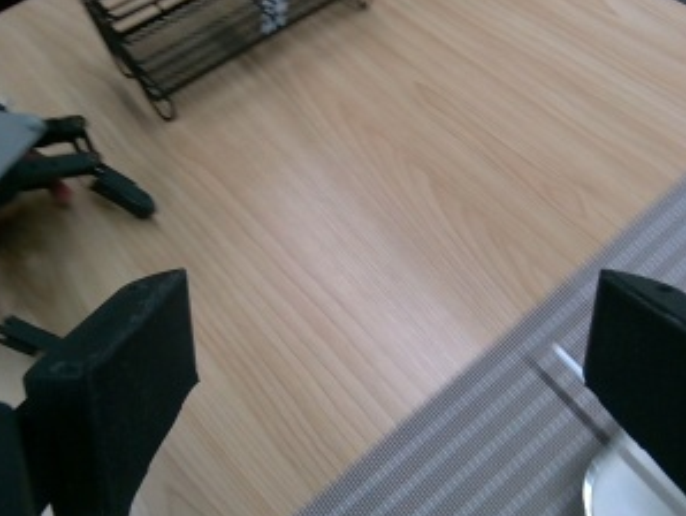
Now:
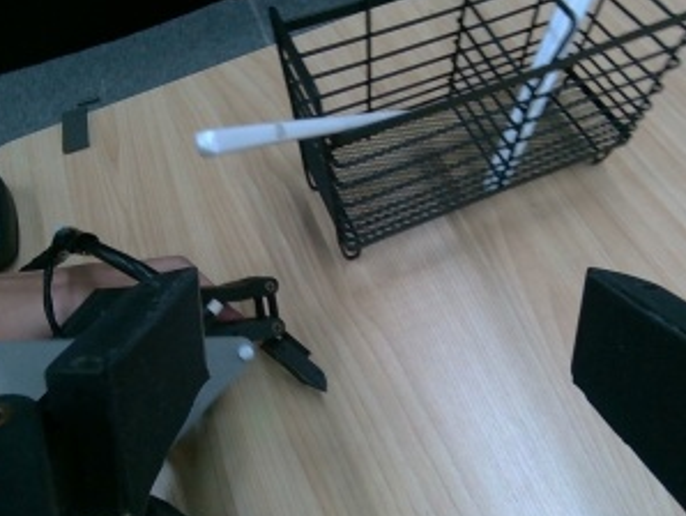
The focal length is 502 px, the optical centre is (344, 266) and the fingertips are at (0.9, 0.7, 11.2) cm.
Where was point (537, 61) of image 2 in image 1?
out of view
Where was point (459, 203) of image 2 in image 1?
[243, 47]
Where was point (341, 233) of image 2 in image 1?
[148, 93]
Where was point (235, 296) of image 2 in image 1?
[49, 137]
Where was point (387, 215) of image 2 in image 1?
[181, 65]
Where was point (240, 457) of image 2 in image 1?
[83, 268]
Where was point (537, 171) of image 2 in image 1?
[304, 10]
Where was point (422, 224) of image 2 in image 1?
[217, 70]
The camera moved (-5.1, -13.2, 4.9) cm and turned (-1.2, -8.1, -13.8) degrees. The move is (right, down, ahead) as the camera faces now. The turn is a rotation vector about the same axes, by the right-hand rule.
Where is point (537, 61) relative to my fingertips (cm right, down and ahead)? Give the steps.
Match in image 1: out of view, so can't triangulate
Depth by eye ≈ 28.6 cm
Right of the camera ≈ 11.1 cm
Down from the camera ≈ -11.8 cm
Offset = (right, down, depth) - fingertips = (11.1, -11.8, 28.6) - (0.9, 0.7, 11.2) = (10.2, -12.5, 17.4) cm
Is that point where the fingertips would close? no
